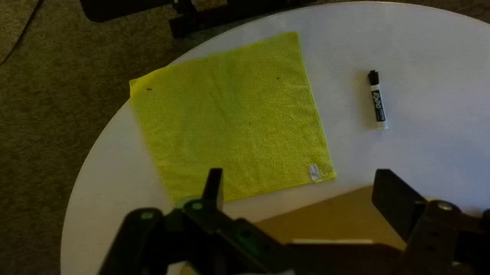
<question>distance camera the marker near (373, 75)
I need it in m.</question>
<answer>0.556 metres.</answer>
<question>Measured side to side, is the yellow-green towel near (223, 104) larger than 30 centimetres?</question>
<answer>Yes.</answer>
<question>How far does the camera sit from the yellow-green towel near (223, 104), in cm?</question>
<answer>58.7 centimetres.</answer>
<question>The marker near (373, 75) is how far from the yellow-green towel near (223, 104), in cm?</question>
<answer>30.5 centimetres.</answer>
